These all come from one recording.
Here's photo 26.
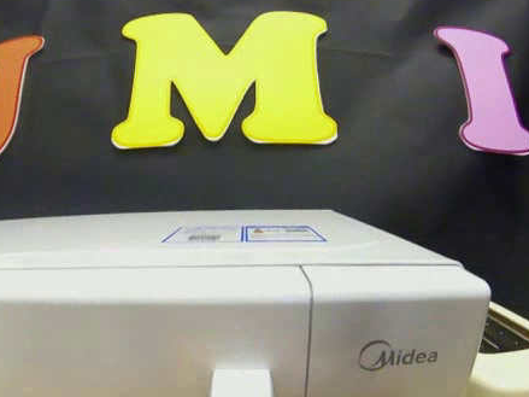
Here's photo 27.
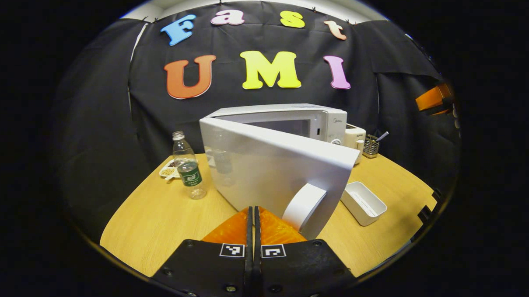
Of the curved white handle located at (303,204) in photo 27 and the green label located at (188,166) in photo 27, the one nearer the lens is the curved white handle.
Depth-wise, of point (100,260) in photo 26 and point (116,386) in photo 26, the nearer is point (116,386) in photo 26.
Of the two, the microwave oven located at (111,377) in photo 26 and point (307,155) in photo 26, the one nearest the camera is the microwave oven located at (111,377) in photo 26.
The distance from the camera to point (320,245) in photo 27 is 0.06 meters.
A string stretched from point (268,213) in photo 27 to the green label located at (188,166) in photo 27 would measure 0.27 meters.
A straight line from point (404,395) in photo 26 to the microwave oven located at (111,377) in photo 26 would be 0.11 meters long.
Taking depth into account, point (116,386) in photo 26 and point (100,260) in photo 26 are 0.05 meters apart.
